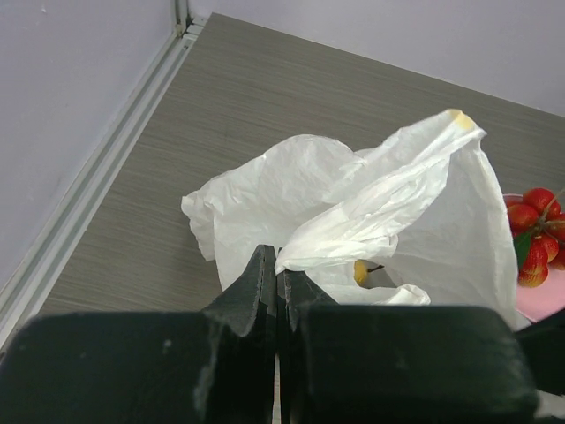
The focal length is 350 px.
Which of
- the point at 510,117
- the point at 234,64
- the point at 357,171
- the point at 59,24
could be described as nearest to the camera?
the point at 357,171

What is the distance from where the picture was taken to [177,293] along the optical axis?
1.288 feet

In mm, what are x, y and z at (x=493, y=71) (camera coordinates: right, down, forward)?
(386, -261, 627)

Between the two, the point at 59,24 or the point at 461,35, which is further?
the point at 461,35

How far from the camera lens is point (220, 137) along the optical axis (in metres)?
0.51

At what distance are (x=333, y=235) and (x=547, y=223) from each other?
449 mm

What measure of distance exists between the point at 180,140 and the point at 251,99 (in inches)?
5.45

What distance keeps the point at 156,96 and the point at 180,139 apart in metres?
0.11

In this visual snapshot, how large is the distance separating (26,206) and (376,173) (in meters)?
0.43

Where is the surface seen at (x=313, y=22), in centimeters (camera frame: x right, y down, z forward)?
(5.6, -34.8, 62.7)

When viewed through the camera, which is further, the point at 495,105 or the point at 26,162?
the point at 495,105

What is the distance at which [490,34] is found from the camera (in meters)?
0.58

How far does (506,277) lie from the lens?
19.7 centimetres

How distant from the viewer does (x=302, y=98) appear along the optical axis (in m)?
0.57

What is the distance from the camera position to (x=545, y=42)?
572 mm

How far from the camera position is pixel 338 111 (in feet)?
1.89

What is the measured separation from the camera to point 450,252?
0.21m

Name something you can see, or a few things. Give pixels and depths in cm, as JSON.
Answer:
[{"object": "bag", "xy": [371, 203], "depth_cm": 14.8}, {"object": "bench", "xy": [266, 98], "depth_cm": 56.2}]
